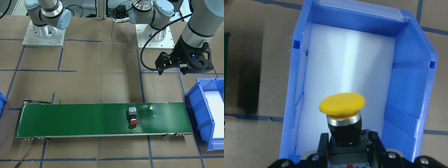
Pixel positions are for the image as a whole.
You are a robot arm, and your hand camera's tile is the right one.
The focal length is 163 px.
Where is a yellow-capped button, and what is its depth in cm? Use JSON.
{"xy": [343, 105], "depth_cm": 14.2}
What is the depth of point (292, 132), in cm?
23.7
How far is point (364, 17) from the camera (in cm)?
29.1
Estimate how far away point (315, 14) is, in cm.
28.9
